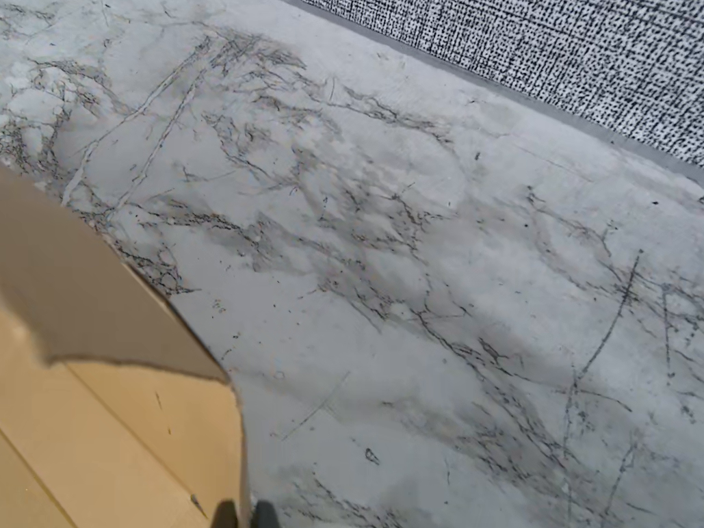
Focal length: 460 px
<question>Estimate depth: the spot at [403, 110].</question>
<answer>roughly 15in</answer>
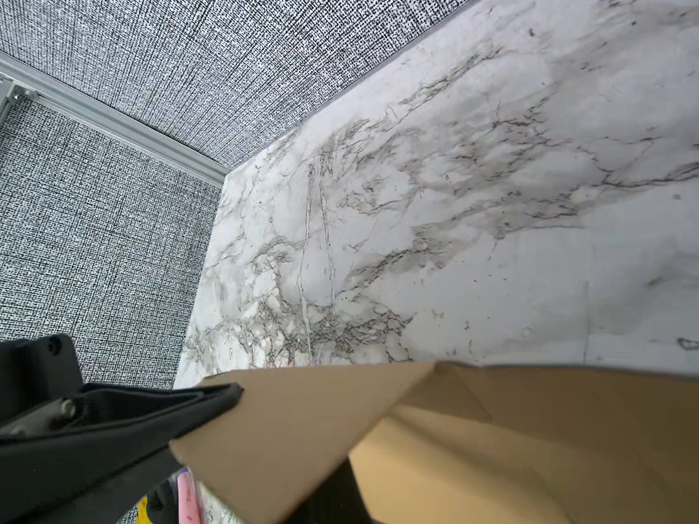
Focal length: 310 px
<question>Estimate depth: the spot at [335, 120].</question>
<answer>roughly 16in</answer>
